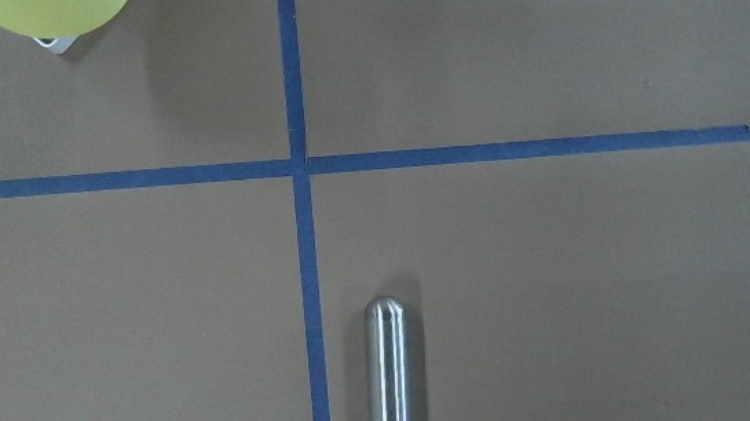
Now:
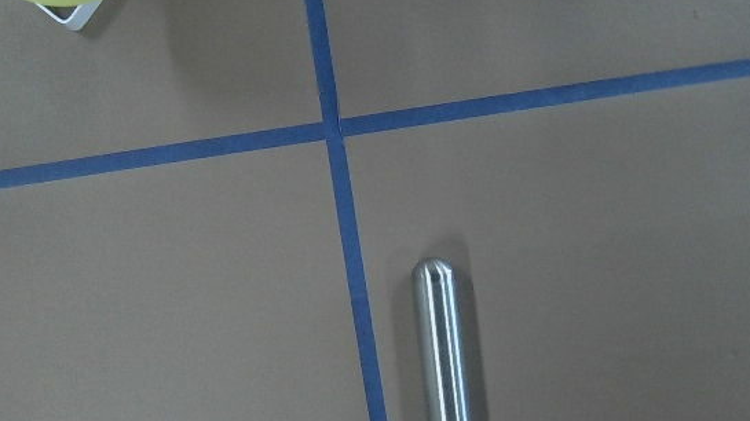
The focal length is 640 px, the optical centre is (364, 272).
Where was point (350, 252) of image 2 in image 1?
[307, 285]
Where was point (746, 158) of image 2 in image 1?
[687, 222]
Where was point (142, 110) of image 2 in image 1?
[116, 135]
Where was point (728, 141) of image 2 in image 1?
[671, 204]
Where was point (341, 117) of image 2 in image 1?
[309, 156]
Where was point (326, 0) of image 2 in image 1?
[301, 45]
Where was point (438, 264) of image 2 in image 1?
[390, 303]
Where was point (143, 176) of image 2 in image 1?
[112, 198]
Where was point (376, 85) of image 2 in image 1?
[343, 128]
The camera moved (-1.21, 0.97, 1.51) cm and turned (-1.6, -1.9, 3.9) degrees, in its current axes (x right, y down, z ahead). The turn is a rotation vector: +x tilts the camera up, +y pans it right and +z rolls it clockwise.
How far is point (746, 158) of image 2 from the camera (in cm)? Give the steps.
In image 1: (687, 222)
Lens distortion: small
Corrected for the turn = (687, 222) rotated by (1.6, 1.9, -3.9) degrees = (710, 180)
Disparity in x = 710 - 746 = -36 px
Pixels from centre = 710 - 364 = 346 px
Depth = (focal length * move right - pixels from centre * move ahead) / disparity = (640 * (-1.21) - 346 * 1.51) / (-36) = (-774.4 - 522.46) / (-36) = -1296.86 / (-36) = 36.0 cm
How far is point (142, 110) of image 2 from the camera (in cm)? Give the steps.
In image 1: (116, 135)
Lens distortion: small
Corrected for the turn = (116, 135) rotated by (1.6, 1.9, -3.9) degrees = (129, 134)
Disparity in y = 134 - 110 = 24 px
Pixels from centre = 134 - 272 = -138 px
Depth = (focal length * move down - pixels from centre * move ahead) / disparity = (640 * 0.97 - (-138) * 1.51) / 24 = (620.8 - (-208.38)) / 24 = 829.18 / 24 = 34.5 cm
